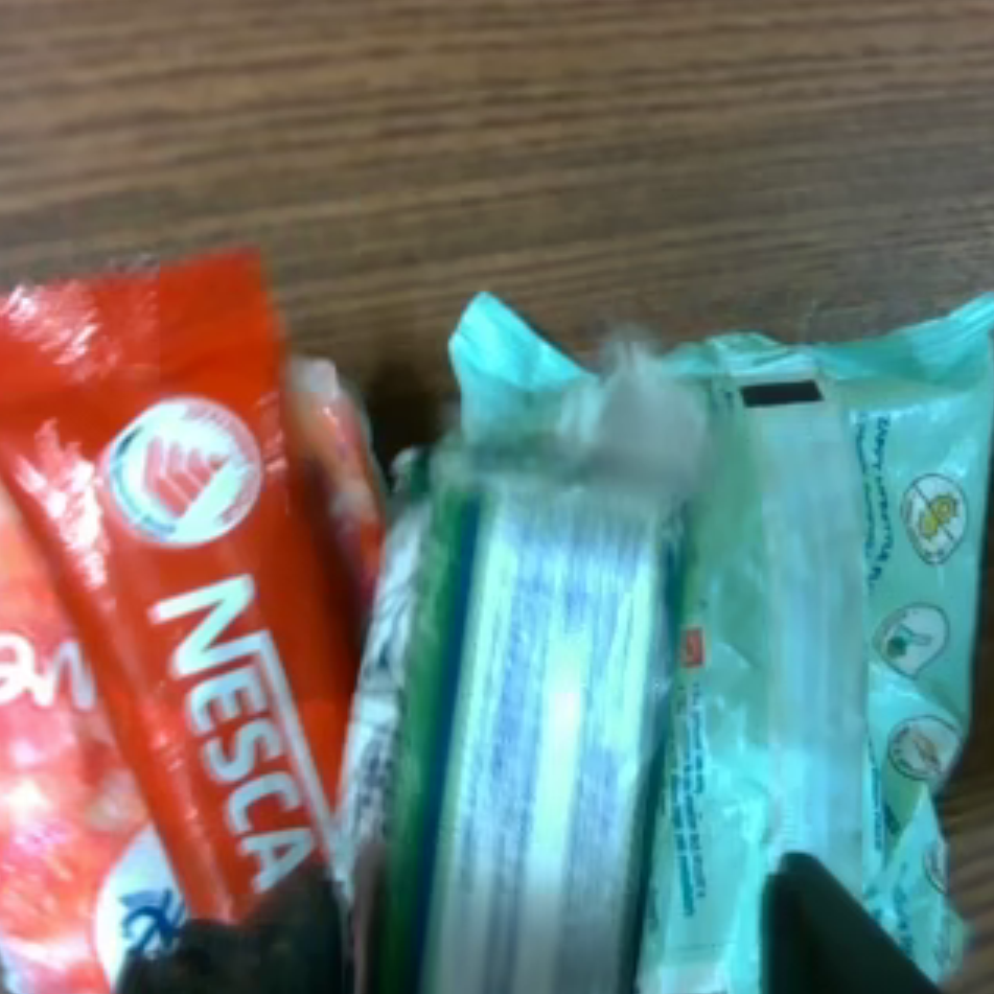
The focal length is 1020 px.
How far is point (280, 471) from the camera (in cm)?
10.7
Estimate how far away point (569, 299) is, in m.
0.157
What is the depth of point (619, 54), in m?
0.157
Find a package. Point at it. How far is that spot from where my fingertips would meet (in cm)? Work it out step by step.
Where the fingertips would meet: pixel (553, 917), depth ~ 9.5 cm
Package: pixel (111, 368), depth ~ 10.1 cm
Ahead = object depth - fingertip depth = 10.1 - 9.5 = 0.6 cm
Right of the fingertips ~ -4.4 cm
Down from the fingertips ~ -5.3 cm
Straight-line distance = sqrt(ahead**2 + right**2 + down**2) = sqrt(0.6**2 + (-4.4)**2 + (-5.3)**2) = 6.9 cm
